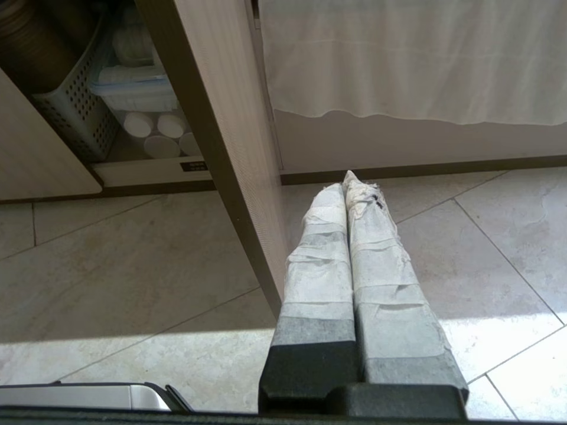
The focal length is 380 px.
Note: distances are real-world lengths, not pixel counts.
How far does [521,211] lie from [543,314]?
0.239 m

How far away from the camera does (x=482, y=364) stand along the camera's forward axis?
2.112 feet

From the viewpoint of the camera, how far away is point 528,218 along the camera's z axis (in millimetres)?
794

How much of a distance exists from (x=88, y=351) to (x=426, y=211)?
2.484 feet

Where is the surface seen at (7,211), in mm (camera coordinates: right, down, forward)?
(-687, -2, 1001)

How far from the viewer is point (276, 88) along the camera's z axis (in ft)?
2.238

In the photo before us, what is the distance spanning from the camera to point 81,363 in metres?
0.751

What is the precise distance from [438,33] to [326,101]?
21.6 cm

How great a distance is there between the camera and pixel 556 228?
2.532ft

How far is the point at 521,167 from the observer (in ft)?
2.832

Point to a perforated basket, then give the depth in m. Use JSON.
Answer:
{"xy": [76, 112], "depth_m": 0.843}

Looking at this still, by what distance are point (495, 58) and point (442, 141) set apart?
0.224 meters

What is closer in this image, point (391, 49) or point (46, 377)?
point (391, 49)

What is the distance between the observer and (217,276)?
81.8 centimetres

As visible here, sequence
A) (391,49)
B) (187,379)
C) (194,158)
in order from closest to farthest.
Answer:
(391,49) < (187,379) < (194,158)

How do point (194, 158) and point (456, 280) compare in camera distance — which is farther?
point (194, 158)

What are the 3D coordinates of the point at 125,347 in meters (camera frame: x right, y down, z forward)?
(-0.303, 0.262, 0.756)

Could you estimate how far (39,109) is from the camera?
28.98 inches

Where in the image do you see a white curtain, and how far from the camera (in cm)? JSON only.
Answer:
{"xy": [466, 58], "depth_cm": 61.4}
